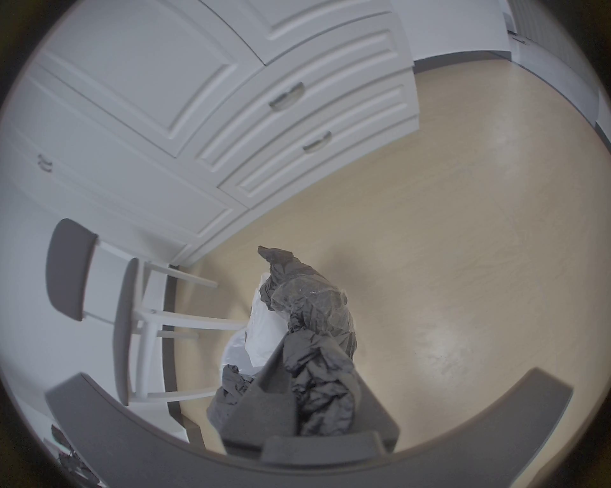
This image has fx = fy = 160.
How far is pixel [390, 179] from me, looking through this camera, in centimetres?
~50.1 centimetres
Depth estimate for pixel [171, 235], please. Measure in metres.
~0.739 metres
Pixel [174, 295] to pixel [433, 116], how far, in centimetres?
~192.3 centimetres
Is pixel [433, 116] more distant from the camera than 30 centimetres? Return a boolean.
true
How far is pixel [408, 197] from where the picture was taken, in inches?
~17.7 inches
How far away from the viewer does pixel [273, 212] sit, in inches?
~29.6 inches
